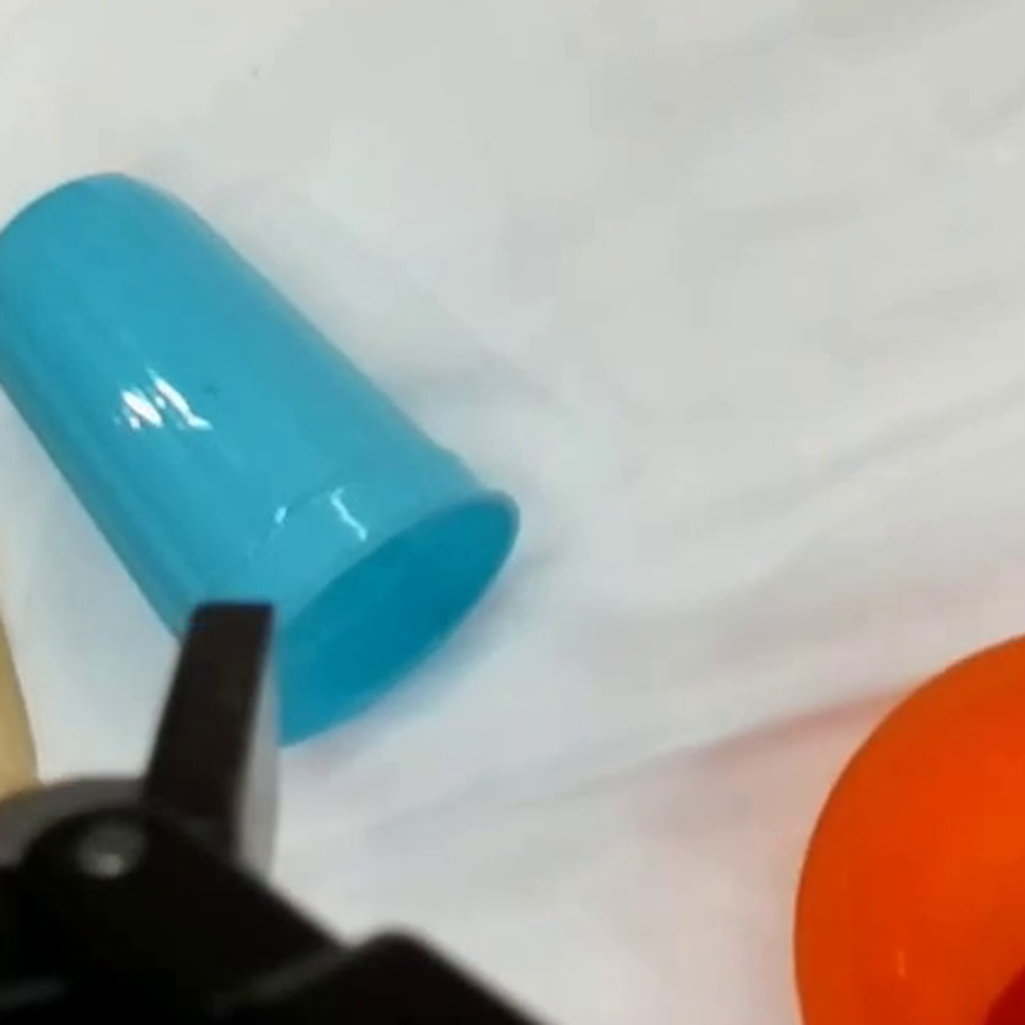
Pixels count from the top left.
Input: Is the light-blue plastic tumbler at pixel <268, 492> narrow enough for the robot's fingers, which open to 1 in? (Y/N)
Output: N.
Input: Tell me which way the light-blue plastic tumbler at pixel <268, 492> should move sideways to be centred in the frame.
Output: Right.
